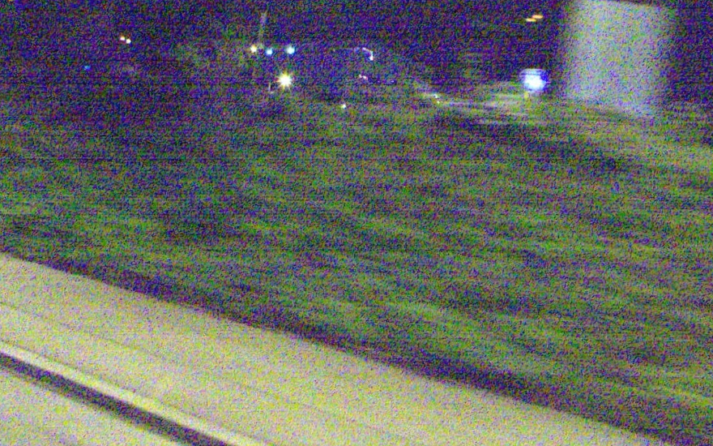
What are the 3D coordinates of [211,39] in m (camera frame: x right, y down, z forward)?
(-9.78, -11.92, 53.08)

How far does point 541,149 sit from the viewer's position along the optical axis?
1051 cm

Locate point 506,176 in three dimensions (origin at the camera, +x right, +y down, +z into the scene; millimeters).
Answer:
(1871, -564, 10056)

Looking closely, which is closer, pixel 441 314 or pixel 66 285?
pixel 441 314

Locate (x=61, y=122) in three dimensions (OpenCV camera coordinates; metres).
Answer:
(-4.93, -1.60, 13.08)

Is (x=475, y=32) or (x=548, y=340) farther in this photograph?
(x=475, y=32)

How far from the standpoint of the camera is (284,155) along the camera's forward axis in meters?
11.9

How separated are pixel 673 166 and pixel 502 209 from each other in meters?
2.11

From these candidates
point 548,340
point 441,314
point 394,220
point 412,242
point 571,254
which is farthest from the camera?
point 394,220

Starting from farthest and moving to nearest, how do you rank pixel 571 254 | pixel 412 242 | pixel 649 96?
pixel 649 96, pixel 412 242, pixel 571 254

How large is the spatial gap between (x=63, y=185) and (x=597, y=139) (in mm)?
7164

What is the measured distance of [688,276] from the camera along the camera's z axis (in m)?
7.87

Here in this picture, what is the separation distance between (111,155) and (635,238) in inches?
298

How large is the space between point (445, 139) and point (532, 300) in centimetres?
448

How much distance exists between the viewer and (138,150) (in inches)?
491

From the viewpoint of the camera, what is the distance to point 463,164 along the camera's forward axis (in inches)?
427

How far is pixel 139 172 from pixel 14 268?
2.40 meters

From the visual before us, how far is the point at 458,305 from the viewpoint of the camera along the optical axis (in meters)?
7.89

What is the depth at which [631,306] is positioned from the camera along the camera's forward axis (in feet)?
24.1

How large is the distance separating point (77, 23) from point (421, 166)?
26.6 metres

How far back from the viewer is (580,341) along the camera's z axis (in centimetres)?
693

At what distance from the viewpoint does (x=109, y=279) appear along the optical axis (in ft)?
29.0

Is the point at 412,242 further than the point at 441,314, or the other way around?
the point at 412,242
